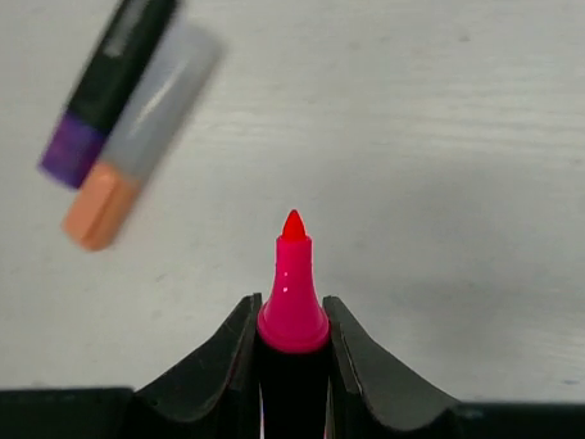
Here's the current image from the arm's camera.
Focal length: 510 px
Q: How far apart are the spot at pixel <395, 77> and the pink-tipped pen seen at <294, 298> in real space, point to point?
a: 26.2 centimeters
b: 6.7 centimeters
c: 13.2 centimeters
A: c
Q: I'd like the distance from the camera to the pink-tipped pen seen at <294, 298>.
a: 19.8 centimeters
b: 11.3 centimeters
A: b
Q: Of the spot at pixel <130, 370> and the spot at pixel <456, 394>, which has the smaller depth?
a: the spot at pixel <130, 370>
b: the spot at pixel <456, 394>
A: b
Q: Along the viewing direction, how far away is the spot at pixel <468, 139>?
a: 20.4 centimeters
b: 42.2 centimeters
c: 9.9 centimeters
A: a
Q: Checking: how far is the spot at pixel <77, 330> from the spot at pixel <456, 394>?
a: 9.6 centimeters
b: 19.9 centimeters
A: b
